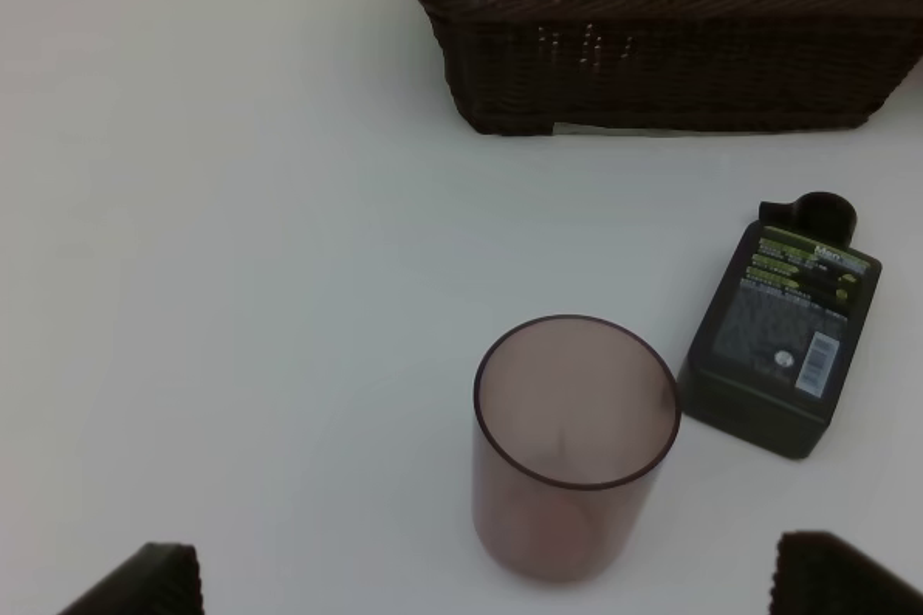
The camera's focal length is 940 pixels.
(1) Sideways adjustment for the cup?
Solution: right by 4.3cm
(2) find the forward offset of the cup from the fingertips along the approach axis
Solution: 21.7cm
